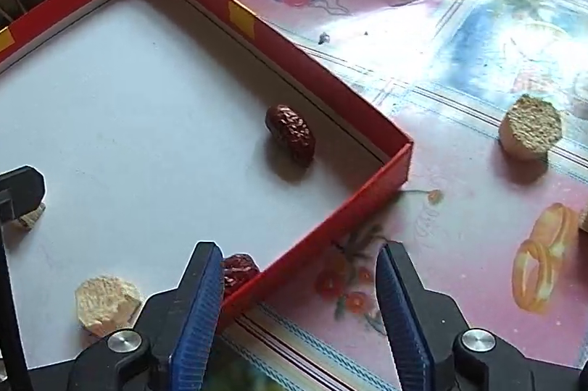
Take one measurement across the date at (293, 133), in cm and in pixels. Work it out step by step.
True span ≈ 3.1 cm
Opposite edges: (270, 106), (313, 157)
Span in pixels = √((313 - 270)² + (157 - 106)²) = 67 px
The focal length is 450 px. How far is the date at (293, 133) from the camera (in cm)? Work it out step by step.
Distance from the camera = focal length · true span / span in pixels = 450 · 3.1 / 67 = 20.8 cm
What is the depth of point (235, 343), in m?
0.161
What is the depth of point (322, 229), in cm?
15.7
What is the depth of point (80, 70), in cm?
26.4
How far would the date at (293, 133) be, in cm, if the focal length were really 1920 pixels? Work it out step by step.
Distance from the camera = focal length · true span / span in pixels = 1920 · 3.1 / 67 = 88.8 cm
